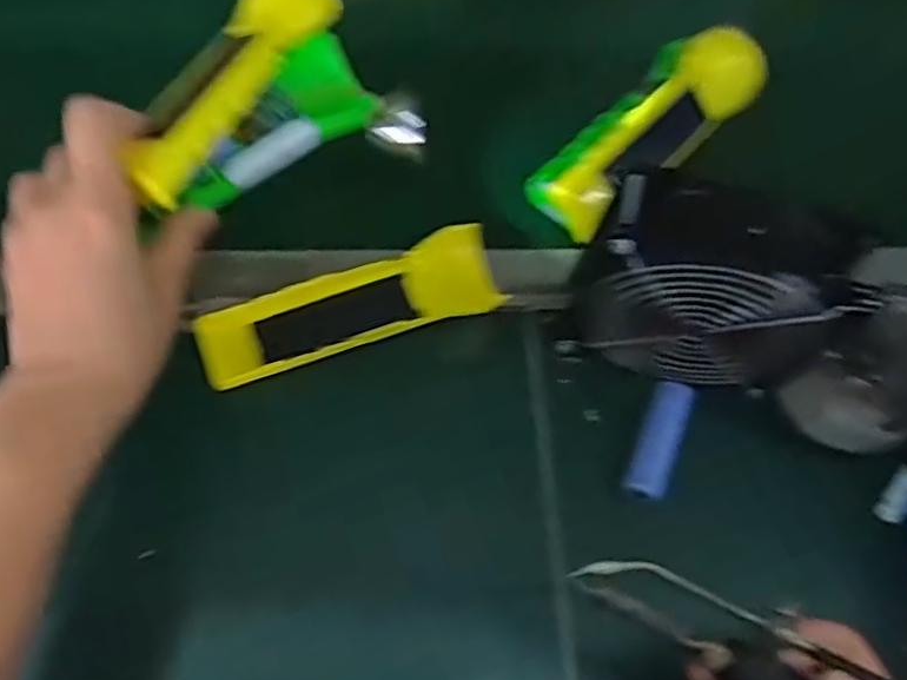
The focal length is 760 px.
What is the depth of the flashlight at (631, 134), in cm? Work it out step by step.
Edges: (543, 214), (751, 36)
Physical size ~ 16.6 cm
Size in the image = sqrt((751 - 543)**2 + (214 - 36)**2) = 274 px
Depth = focal length * physical size / size in the image = 760 * 16.6 / 274 = 46.0 cm
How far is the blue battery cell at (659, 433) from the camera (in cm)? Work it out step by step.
Edges: (679, 383), (642, 497)
Physical size ~ 6.3 cm
Size in the image = sqrt((679 - 642)**2 + (497 - 383)**2) = 120 px
Depth = focal length * physical size / size in the image = 760 * 6.3 / 120 = 39.9 cm
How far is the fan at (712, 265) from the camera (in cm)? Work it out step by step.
Edges: (563, 309), (869, 309)
Physical size ~ 14.8 cm
Size in the image = 869 - 563 = 306 px
Depth = focal length * physical size / size in the image = 760 * 14.8 / 306 = 36.8 cm
